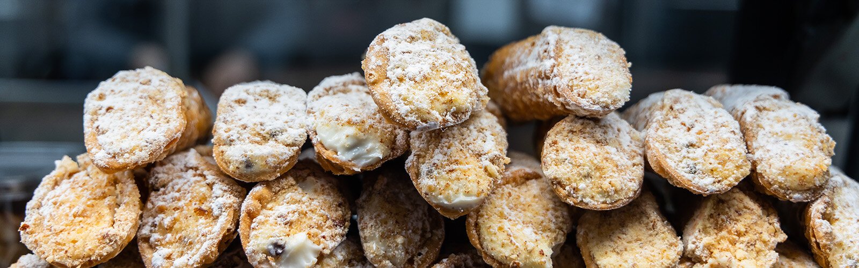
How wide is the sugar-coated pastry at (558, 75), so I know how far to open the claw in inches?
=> 1.8
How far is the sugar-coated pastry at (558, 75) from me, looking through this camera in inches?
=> 13.3
